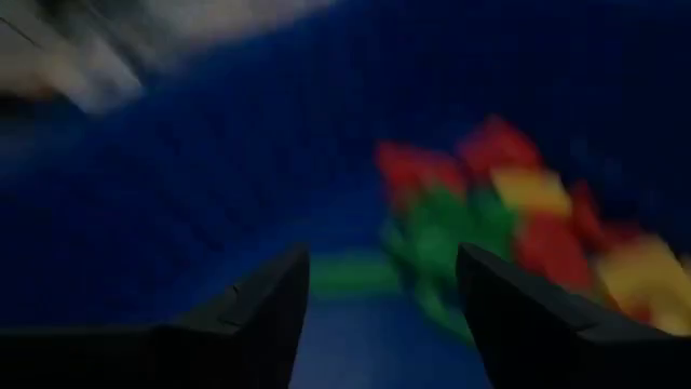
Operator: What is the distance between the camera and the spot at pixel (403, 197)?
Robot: Roughly 13.8 inches
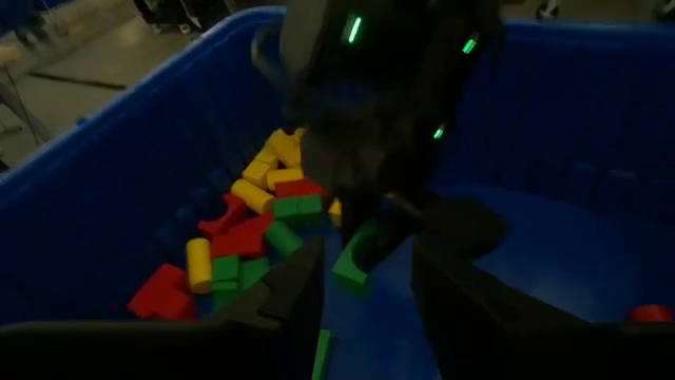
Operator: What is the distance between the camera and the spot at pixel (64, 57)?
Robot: Roughly 140.0 inches
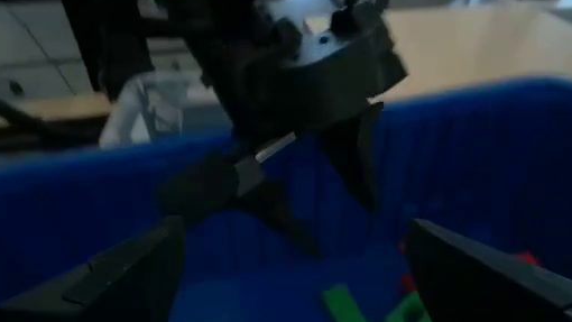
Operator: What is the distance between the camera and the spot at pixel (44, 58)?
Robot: Roughly 102.1 inches
